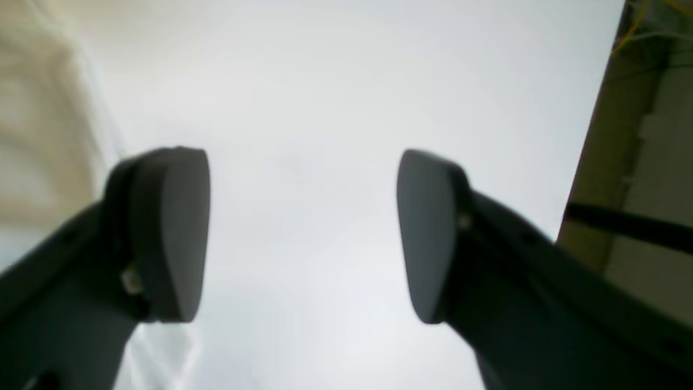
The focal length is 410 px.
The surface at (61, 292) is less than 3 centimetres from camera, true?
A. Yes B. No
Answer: B
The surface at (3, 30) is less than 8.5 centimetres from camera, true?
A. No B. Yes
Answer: A
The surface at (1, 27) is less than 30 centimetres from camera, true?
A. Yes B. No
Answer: A
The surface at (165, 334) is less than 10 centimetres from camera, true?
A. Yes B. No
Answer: B
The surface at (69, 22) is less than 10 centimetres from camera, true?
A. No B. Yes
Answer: A
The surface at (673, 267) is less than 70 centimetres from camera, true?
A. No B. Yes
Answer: A
